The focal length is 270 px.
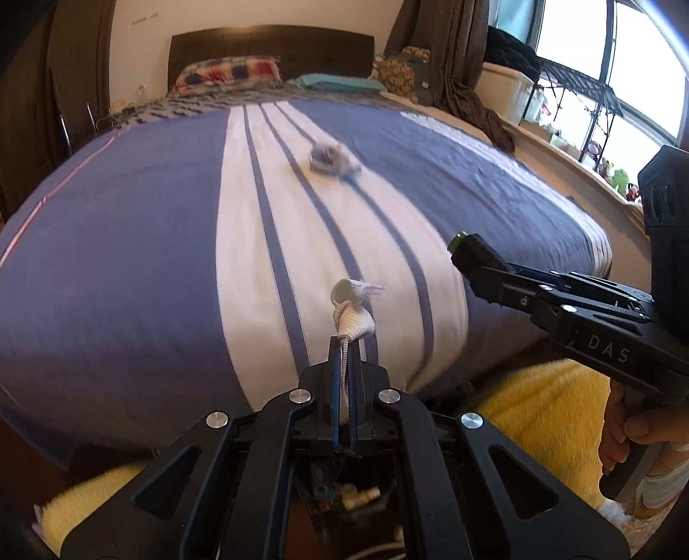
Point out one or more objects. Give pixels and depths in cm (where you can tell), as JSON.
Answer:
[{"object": "window ledge", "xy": [572, 164]}, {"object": "bed", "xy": [129, 216], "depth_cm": 22.0}, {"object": "yellow fluffy rug", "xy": [538, 405], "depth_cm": 29.9}, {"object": "white knitted sock", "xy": [353, 316], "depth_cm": 12.4}]

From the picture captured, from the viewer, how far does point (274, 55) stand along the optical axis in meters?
1.291

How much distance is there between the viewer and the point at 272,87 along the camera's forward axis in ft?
3.867

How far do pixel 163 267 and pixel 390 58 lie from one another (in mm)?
2040

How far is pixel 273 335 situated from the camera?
0.563ft

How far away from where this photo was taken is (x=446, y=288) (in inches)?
8.63

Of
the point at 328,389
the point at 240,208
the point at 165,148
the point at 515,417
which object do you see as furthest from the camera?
the point at 165,148

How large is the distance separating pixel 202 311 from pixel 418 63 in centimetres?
190.1

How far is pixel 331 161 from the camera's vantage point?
1.032 feet

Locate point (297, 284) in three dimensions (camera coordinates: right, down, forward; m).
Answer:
(-0.034, 0.004, 0.189)

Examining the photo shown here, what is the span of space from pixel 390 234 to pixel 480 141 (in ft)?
2.951

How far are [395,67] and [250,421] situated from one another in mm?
2016

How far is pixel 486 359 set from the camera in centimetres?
27.9

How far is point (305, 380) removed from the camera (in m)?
0.091

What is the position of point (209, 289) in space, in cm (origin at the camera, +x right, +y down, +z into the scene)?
(-9.8, 0.8, 17.3)

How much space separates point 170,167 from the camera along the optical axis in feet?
1.029

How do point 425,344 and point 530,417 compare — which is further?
point 530,417

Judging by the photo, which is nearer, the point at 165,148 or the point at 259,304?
the point at 259,304
